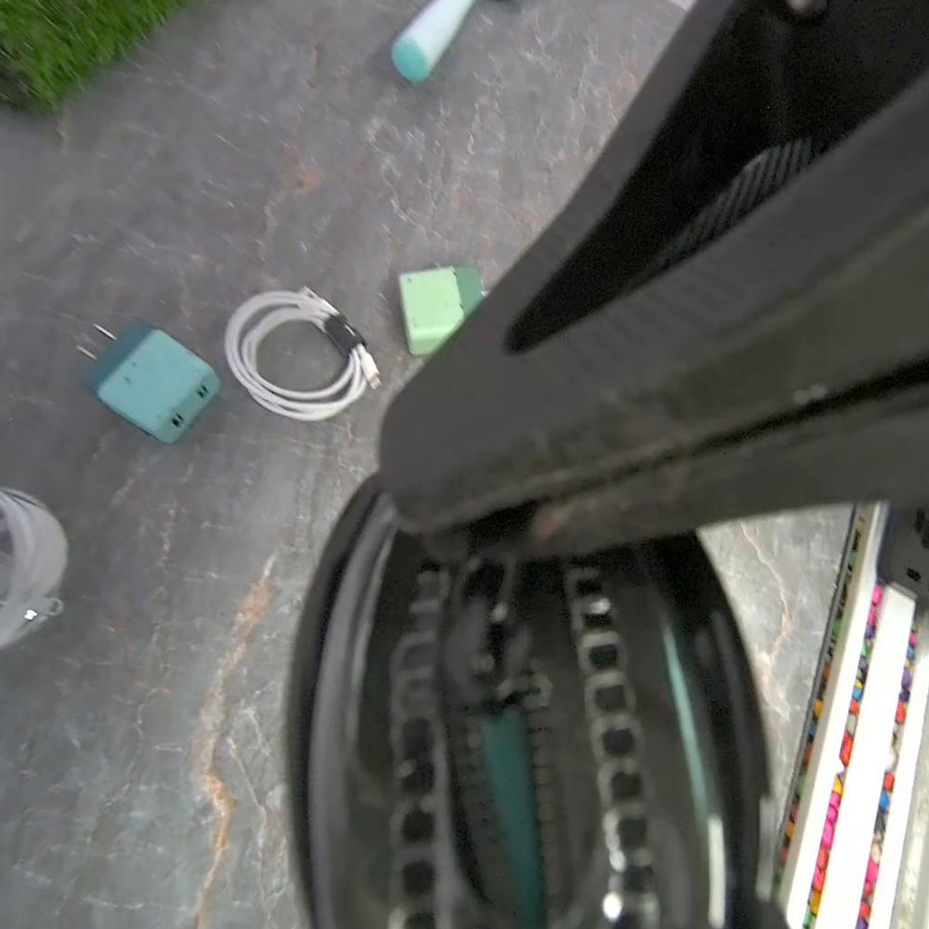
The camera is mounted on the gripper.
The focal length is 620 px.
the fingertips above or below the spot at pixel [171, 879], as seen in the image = Above.
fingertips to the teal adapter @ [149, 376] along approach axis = 0.222 metres.
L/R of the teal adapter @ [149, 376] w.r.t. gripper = Left.
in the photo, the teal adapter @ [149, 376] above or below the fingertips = Above.
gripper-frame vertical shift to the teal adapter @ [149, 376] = 0.027 metres down.
